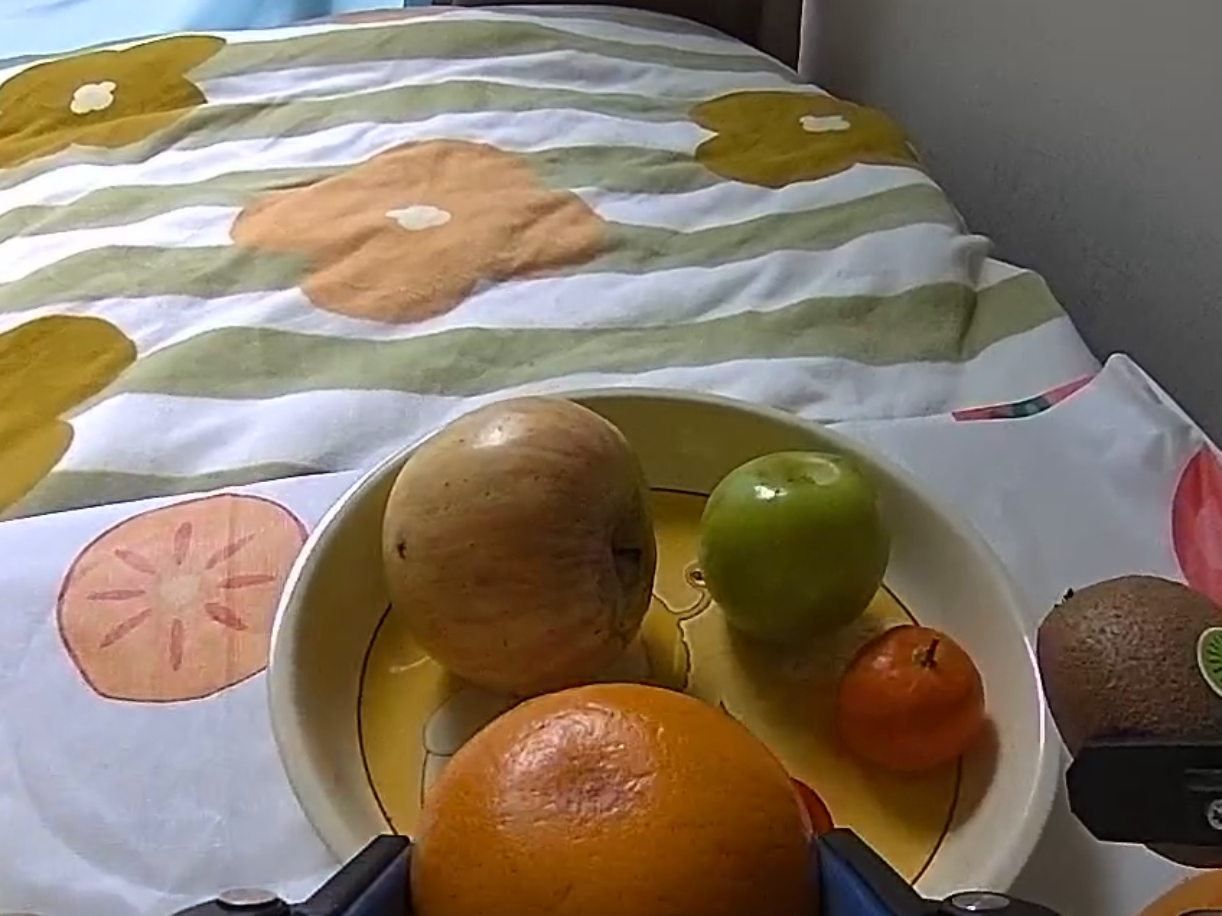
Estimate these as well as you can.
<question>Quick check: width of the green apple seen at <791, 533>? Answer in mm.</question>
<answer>51</answer>
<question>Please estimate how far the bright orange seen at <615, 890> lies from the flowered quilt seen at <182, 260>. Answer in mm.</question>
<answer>761</answer>
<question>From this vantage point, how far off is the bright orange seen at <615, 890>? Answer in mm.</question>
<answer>124</answer>
